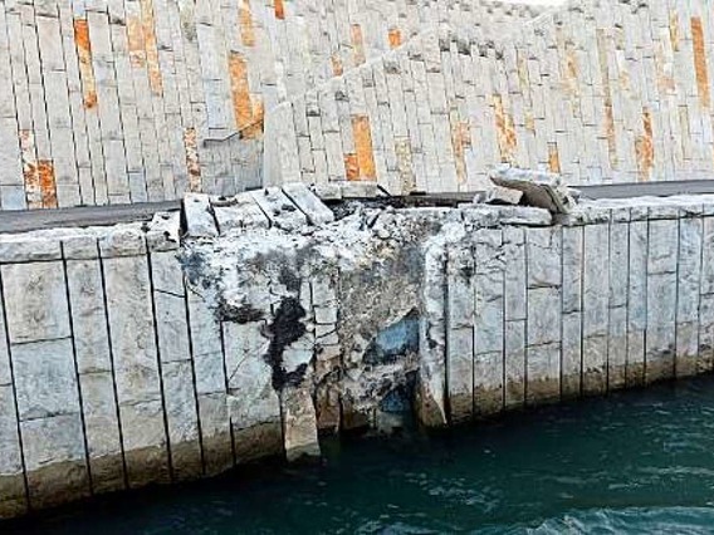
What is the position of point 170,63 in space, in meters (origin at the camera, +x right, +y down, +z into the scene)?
(-2.29, -2.51, 8.58)

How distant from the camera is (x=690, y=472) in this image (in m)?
4.90

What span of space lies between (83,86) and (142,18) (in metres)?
1.18

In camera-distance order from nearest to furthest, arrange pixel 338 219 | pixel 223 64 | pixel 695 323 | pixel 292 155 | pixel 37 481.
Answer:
pixel 37 481 → pixel 338 219 → pixel 695 323 → pixel 292 155 → pixel 223 64

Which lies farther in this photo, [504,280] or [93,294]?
[504,280]

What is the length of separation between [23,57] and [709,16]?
9.76 metres

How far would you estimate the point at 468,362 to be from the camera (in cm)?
537

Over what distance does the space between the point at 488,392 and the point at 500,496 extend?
39.6 inches

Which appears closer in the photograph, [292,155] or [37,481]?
[37,481]

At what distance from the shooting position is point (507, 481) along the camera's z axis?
4.81m

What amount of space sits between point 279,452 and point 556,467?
6.38 feet

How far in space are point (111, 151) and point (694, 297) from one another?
6.35 meters

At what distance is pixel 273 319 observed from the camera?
4.73m

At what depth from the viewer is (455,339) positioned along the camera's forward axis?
5.32 meters

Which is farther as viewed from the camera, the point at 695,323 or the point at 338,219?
the point at 695,323

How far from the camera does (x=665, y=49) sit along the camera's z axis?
10524 mm

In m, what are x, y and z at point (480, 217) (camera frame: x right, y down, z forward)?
(0.94, -0.38, 5.34)

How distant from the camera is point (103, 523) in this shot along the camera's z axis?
4.21 m

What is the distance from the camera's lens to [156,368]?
4.47m

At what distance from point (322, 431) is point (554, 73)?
6651mm

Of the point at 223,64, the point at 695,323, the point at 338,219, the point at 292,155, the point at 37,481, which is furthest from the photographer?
the point at 223,64

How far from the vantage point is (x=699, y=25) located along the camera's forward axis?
1079 cm

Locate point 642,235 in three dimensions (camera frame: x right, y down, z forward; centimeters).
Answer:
(240, -27, 596)
